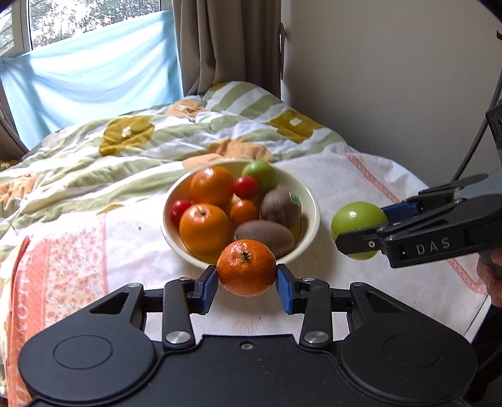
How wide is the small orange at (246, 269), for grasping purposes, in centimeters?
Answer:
About 3.6 cm.
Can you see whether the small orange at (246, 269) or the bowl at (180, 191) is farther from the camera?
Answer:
the bowl
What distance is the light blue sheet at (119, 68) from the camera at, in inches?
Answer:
That's 40.3 in.
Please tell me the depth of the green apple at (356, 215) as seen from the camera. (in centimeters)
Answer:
Estimated at 18.4 cm.
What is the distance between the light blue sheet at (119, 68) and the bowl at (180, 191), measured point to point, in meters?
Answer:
Roughly 1.291 m.
